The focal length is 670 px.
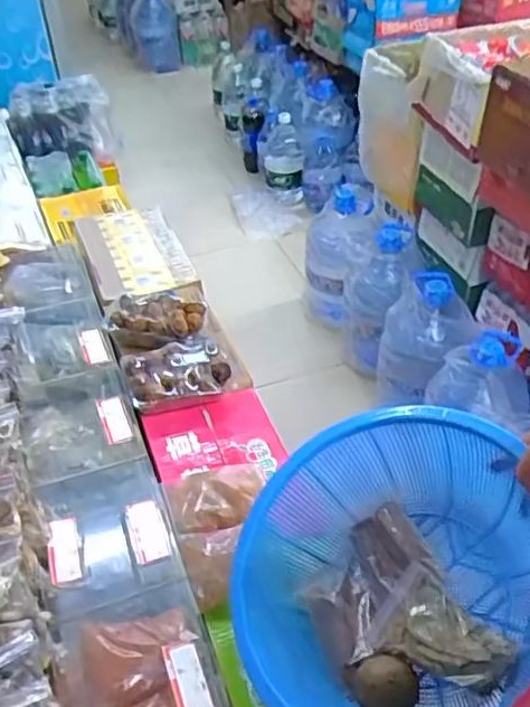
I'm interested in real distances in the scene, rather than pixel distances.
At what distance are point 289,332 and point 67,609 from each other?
1.44m

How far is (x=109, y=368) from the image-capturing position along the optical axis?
1.04m

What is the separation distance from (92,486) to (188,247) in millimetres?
1606

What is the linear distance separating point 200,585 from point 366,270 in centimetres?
118.6

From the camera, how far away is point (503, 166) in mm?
1223

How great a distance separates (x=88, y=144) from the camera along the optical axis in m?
2.03

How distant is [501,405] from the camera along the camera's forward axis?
1370 millimetres

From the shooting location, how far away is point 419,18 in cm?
224.0

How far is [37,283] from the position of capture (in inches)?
47.23

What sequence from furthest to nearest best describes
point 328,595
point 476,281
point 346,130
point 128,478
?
1. point 346,130
2. point 476,281
3. point 128,478
4. point 328,595

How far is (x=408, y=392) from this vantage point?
1657 millimetres

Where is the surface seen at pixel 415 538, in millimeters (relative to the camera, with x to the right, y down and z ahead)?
(169, 208, 736)

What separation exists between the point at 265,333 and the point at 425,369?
0.64m

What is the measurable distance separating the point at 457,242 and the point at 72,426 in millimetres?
1060

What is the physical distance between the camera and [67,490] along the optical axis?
2.910ft

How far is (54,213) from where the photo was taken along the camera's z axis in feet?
5.31

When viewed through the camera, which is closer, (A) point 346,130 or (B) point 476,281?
(B) point 476,281

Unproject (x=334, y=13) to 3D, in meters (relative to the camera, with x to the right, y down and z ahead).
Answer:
(0.232, -1.124, 2.252)

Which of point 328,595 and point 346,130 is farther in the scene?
point 346,130

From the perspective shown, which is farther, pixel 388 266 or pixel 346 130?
pixel 346 130

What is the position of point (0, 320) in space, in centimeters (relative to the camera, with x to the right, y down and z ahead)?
(-40.6, -5.0, 103.1)

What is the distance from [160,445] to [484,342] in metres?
0.79

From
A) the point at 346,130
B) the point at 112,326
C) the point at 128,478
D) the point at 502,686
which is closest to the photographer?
the point at 502,686
